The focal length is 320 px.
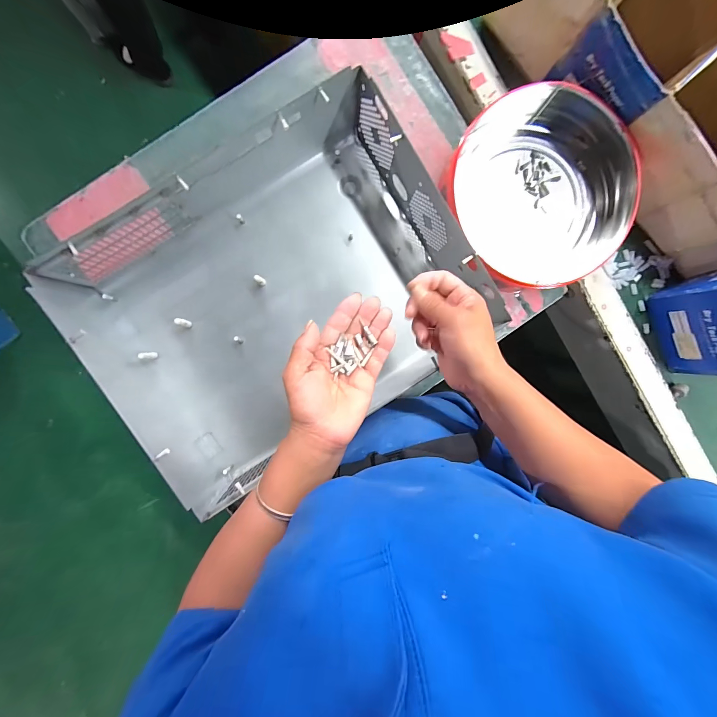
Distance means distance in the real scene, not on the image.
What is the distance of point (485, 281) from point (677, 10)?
41.7 cm

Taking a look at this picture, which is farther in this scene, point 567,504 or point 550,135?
point 550,135

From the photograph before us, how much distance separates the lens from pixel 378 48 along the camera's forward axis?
0.444 meters

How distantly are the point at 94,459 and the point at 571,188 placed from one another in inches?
66.85

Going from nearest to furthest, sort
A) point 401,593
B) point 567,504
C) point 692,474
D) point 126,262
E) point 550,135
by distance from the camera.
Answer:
1. point 401,593
2. point 567,504
3. point 126,262
4. point 550,135
5. point 692,474

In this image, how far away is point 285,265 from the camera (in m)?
0.448

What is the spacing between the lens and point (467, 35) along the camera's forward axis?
44.6 centimetres

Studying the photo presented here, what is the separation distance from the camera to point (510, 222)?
1.532 feet

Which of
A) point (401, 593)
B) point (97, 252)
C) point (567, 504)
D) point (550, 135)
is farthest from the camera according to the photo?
point (550, 135)

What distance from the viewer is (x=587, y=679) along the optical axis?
11.8cm

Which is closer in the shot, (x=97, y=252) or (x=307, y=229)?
(x=97, y=252)

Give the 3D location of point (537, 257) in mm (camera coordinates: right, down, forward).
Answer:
(263, -149, 467)

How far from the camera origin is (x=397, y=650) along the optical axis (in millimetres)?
138

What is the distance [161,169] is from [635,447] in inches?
34.19

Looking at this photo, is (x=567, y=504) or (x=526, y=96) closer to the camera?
(x=567, y=504)

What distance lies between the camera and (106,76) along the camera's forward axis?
109.3 cm

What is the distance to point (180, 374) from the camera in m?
0.448

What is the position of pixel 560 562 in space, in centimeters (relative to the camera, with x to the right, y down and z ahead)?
(9.7, 9.8, 15.2)

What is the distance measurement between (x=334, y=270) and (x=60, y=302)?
1.053ft

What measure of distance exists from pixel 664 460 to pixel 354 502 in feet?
1.898

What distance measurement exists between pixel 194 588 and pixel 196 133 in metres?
0.546

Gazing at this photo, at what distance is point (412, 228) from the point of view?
45.5 cm

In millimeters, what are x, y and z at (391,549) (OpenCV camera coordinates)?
(18, 105, 175)
